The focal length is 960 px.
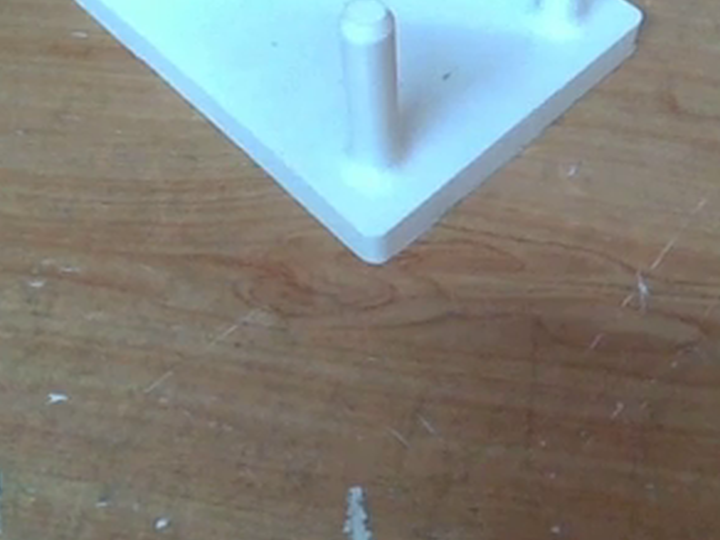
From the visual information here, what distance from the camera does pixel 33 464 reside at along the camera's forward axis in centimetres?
25.2

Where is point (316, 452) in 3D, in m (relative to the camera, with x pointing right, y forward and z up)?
(-0.011, 0.249, -0.047)

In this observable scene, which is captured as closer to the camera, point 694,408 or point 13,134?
point 694,408

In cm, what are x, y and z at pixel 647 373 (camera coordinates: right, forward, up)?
(7.7, 25.5, -2.7)

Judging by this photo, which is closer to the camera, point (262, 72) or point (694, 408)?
point (694, 408)

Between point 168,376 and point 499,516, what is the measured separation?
0.095 meters

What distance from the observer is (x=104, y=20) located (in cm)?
32.4

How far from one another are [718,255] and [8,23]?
24.7 cm

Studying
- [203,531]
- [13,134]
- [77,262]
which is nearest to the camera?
[203,531]

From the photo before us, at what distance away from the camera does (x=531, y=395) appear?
0.832 feet

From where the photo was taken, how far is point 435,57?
294 millimetres

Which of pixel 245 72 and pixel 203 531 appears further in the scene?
pixel 245 72

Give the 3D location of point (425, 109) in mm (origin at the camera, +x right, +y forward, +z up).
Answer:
(20, 284, 48)

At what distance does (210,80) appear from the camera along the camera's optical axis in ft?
0.966

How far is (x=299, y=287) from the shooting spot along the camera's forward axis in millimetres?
274

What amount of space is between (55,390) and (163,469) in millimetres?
39

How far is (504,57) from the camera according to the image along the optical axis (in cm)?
29.2

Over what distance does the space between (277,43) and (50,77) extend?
80 mm

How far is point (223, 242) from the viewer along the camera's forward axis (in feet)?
0.927

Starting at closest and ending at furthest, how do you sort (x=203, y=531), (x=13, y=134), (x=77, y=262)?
(x=203, y=531), (x=77, y=262), (x=13, y=134)

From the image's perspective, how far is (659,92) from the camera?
30.1cm

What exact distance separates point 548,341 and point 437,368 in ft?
0.103

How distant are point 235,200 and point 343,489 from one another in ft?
0.311
